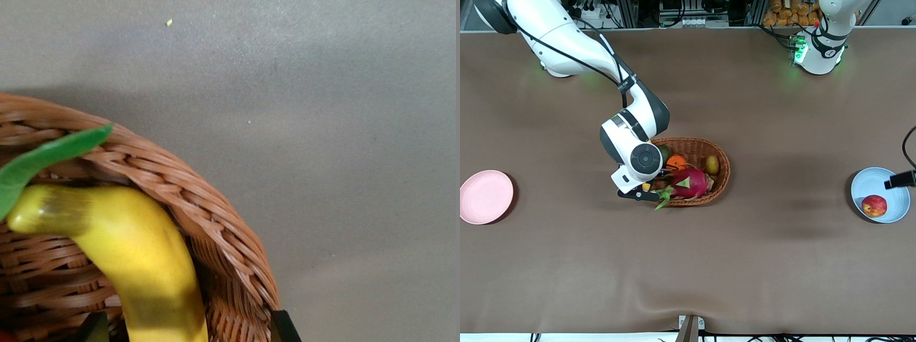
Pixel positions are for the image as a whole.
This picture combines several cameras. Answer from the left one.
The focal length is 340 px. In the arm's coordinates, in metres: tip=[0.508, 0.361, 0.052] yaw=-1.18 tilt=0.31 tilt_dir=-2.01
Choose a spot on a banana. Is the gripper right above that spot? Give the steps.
Banana: pixel (136, 267)
Going straight down, the gripper lands at: (189, 322)
Offset right in the image ≈ -0.022 m
Offset up in the image ≈ 0.038 m
Image right, in the arm's axes = (cos(yaw), sin(yaw)) = (cos(-1.18), sin(-1.18)) = (0.381, -0.925)
Image up, in the arm's axes = (-sin(yaw), cos(yaw)) = (0.925, 0.381)
Move = offset right * image right + offset up * image up = -0.022 * (0.381, -0.925) + 0.038 * (0.925, 0.381) = (0.027, 0.035) m
Goal = tip + move = (0.508, 0.361) + (0.027, 0.035) = (0.535, 0.396) m
Length of the move = sqrt(0.027^2 + 0.035^2) = 0.044 m
Lined up (within 0.02 m)? 0.044 >= 0.02, so no
